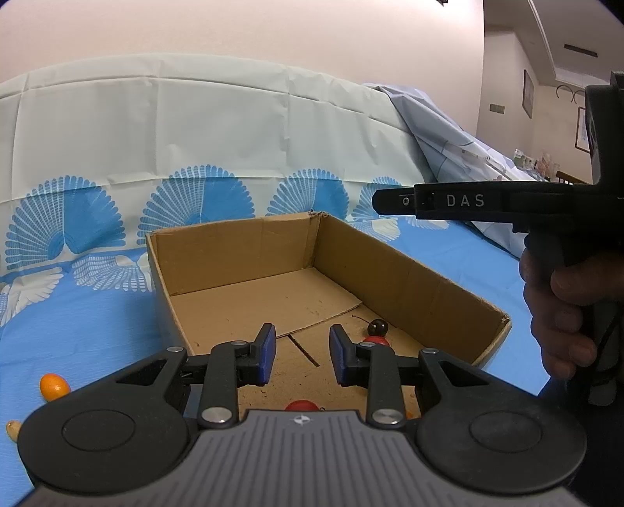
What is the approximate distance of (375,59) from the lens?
0.915 meters

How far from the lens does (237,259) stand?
42.5 cm

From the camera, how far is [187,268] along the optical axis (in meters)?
0.382

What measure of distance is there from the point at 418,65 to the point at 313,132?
2.795ft

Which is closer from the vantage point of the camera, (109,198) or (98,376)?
(98,376)

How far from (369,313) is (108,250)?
493 millimetres

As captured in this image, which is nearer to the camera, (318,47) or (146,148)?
(146,148)

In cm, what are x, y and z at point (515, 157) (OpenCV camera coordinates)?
(232.0, -113.6, 241.5)

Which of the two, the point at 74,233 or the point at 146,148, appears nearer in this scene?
the point at 74,233

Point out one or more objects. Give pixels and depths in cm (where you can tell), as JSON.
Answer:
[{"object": "dark cherry", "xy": [377, 326], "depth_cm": 35.7}, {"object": "orange kumquat", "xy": [55, 386]}, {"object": "blue patterned cloth", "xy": [78, 332], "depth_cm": 31.1}, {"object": "open cardboard box", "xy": [410, 272], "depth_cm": 35.5}]

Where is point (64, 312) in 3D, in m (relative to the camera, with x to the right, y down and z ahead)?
(-0.373, 0.079, 0.335)

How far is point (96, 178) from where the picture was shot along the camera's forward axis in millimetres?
429

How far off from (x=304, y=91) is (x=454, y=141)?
1.901ft

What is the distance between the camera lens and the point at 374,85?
89.4 cm

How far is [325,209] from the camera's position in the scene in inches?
30.94

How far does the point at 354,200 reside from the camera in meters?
0.844

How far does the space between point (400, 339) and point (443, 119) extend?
2.833ft

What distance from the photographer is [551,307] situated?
118 millimetres
